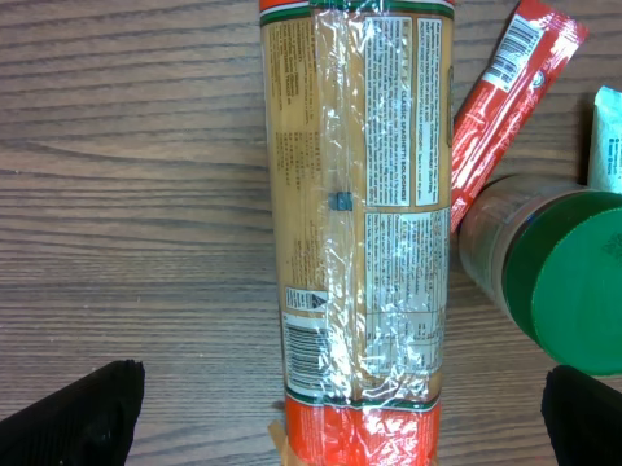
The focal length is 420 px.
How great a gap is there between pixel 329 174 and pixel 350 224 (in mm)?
24

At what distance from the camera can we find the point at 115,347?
239mm

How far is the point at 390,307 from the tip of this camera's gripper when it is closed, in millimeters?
101

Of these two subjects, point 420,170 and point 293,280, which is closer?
point 420,170

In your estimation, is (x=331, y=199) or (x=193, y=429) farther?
(x=193, y=429)

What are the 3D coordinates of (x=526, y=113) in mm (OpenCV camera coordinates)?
(104, -57, 193)

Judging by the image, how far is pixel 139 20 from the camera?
197 millimetres

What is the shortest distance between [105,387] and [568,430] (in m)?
0.093

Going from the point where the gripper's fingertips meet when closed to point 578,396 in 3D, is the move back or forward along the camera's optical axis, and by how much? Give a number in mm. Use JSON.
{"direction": "back", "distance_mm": 17}

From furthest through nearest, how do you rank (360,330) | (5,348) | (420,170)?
(5,348) > (360,330) > (420,170)

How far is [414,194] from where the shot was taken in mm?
174

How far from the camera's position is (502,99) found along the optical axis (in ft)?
0.629

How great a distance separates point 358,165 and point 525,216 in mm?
69

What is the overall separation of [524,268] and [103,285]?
20.5 cm

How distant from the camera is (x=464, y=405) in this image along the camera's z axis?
0.247 meters

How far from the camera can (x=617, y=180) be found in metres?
0.188

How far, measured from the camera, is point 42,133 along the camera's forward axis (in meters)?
0.211

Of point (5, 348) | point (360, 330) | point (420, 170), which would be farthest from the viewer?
point (5, 348)

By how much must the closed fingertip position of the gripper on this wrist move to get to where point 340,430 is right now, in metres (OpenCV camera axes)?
(0.007, 0.066, 0.117)

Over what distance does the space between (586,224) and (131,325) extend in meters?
0.221

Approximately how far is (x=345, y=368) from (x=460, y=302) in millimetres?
78

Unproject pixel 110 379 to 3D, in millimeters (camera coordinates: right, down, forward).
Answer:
(-40, 30, 88)

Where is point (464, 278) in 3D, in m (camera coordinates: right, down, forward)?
(0.086, 0.026, 0.228)

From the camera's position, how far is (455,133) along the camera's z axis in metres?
0.199

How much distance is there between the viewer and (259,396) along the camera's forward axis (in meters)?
0.247

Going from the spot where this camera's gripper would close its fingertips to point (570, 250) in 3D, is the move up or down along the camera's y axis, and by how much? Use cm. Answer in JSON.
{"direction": "up", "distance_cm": 2.8}

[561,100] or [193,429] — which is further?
[193,429]
